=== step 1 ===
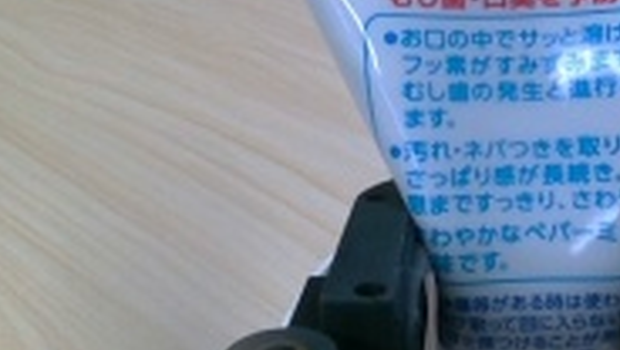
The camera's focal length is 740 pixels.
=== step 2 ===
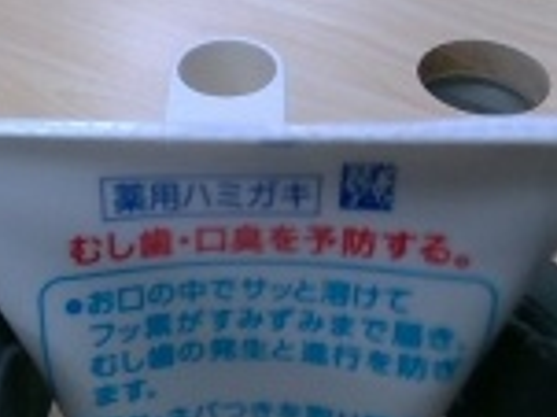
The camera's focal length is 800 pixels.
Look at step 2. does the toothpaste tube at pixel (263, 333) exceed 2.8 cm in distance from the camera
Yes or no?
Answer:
yes
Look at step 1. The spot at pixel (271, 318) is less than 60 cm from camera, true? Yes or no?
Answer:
yes
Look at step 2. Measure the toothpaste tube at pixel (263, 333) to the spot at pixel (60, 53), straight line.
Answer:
Best guess: 28.9 cm.
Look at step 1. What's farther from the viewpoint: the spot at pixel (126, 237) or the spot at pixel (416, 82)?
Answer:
My answer is the spot at pixel (126, 237).
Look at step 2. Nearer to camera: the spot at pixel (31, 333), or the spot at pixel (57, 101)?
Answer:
The spot at pixel (31, 333).
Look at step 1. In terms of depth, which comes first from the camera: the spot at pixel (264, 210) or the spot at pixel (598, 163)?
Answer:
The spot at pixel (598, 163), I think.
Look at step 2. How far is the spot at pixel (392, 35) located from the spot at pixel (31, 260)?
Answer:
Around 30.1 cm, point to point.
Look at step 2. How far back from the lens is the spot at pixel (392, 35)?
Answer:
I'd estimate 34.4 cm.
